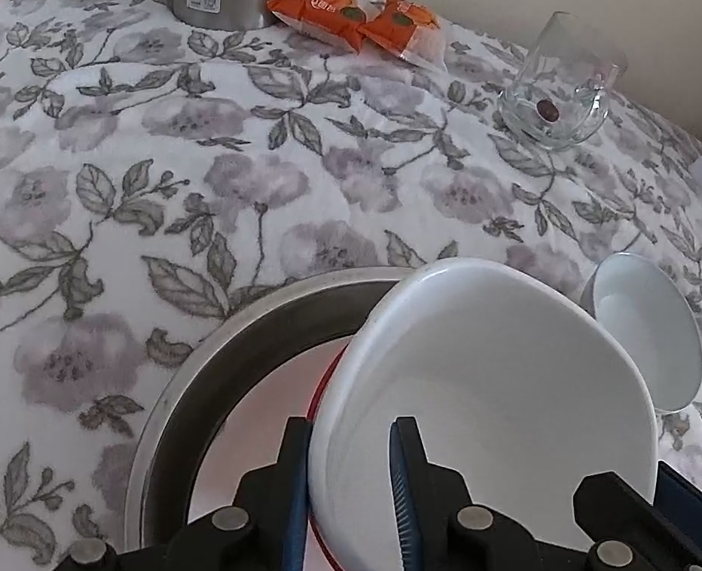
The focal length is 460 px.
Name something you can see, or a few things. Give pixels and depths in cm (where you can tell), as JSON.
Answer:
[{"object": "white square bowl", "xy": [491, 389], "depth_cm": 15.8}, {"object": "red-rimmed plate", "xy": [268, 448]}, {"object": "steel basin", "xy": [185, 389], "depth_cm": 16.4}]

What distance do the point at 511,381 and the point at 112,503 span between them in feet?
0.628

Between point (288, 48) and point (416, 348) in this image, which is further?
point (288, 48)

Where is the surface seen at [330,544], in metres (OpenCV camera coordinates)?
(-0.005, 0.058, 0.093)

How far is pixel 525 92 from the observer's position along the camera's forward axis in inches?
14.43

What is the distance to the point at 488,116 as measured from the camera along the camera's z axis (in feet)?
1.290

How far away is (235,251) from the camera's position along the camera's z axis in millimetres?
269

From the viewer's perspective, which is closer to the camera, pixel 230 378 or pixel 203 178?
pixel 230 378

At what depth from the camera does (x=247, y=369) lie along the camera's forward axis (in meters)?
0.175

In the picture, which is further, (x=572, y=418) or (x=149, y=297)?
(x=149, y=297)

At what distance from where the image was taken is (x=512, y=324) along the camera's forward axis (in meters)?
0.149

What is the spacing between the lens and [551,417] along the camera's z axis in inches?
5.94

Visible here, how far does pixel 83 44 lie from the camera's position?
1.100ft

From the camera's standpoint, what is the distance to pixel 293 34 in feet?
1.290

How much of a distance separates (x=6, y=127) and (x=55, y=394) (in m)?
0.225

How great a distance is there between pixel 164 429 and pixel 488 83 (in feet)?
1.404

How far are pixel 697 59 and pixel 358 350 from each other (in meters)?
0.700

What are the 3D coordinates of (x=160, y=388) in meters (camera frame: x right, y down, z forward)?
(-0.099, 0.052, 0.222)
